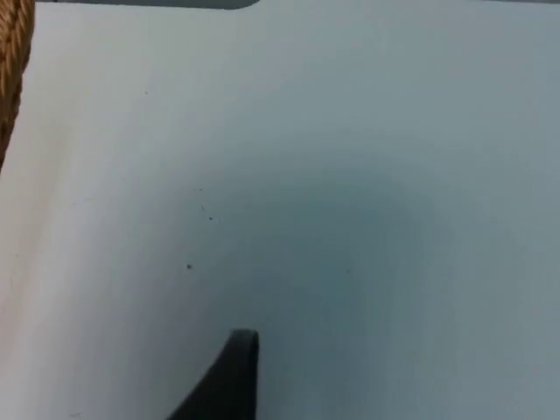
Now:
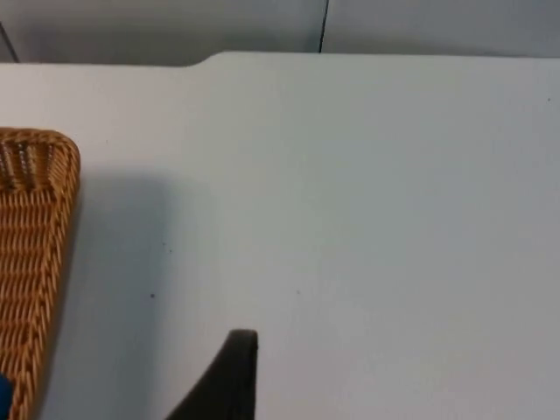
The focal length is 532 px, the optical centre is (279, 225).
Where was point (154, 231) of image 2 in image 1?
[198, 197]
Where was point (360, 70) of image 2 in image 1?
[440, 12]
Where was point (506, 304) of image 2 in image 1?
out of view
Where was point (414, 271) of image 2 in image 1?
[489, 259]
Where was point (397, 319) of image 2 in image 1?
[466, 314]
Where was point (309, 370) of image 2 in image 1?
[362, 365]
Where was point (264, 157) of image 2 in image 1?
[323, 116]
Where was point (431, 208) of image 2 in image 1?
[515, 185]
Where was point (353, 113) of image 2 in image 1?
[428, 65]
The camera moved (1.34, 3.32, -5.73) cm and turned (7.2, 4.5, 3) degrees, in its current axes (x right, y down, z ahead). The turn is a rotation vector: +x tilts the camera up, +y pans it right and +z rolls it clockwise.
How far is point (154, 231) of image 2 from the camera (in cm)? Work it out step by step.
In image 1: (198, 197)
Lens distortion: small
Corrected for the turn = (198, 197) rotated by (-7.2, -4.5, -3) degrees = (155, 270)
Parallax in y = 270 − 231 = 39 px
Pixels from centre = 270 − 225 = 45 px
Depth = (focal length × move down − pixels from centre × move ahead) ÷ parallax = (532 × 3.32 − 45 × (-5.73)) ÷ 39 = (1766.24 − (-257.85)) ÷ 39 = 2024.09 ÷ 39 = 51.9 cm
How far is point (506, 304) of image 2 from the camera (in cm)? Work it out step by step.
In image 1: out of view, so can't triangulate
Depth ≈ 50.6 cm
